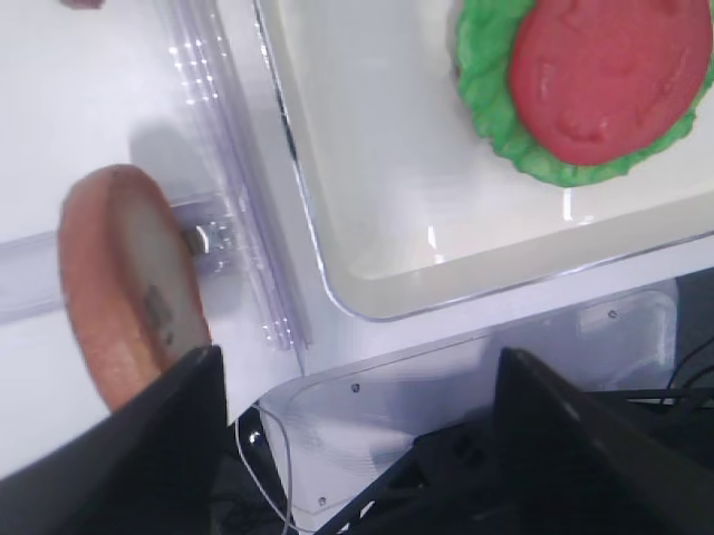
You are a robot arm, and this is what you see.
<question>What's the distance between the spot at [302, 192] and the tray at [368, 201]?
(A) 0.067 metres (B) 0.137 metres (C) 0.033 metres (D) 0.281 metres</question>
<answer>(C) 0.033 metres</answer>
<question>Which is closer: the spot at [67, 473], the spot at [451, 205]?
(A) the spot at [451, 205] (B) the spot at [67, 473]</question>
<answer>(B) the spot at [67, 473]</answer>
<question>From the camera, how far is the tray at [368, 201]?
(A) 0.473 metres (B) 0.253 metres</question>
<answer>(B) 0.253 metres</answer>
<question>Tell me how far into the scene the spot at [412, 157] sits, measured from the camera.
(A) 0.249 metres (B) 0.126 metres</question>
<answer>(A) 0.249 metres</answer>
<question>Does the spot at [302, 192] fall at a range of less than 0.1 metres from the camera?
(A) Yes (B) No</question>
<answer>(B) No</answer>
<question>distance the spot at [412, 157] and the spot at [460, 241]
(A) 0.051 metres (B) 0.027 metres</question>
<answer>(A) 0.051 metres</answer>
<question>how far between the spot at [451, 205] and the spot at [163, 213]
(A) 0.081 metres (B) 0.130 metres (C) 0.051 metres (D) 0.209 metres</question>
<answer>(B) 0.130 metres</answer>
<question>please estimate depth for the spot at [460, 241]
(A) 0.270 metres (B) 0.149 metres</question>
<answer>(A) 0.270 metres</answer>
